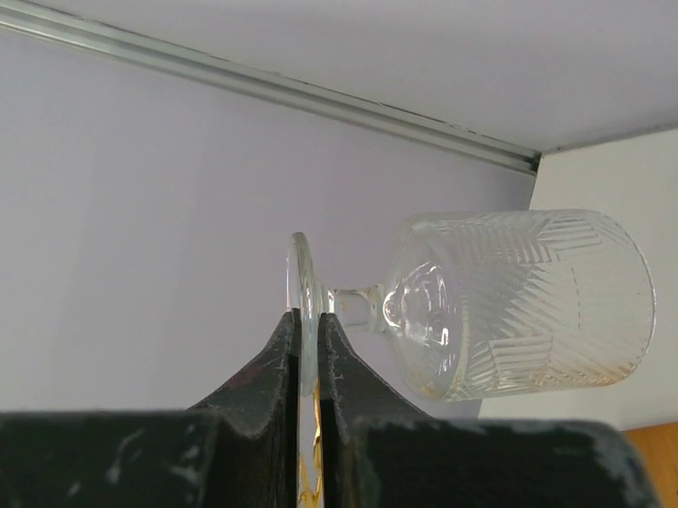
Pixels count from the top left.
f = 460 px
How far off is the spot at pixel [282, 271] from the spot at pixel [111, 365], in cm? 26.0 cm
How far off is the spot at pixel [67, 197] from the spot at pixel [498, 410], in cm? 62.5 cm
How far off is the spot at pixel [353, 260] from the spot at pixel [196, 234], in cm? 22.2 cm
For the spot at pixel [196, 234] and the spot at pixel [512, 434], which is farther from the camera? the spot at pixel [196, 234]
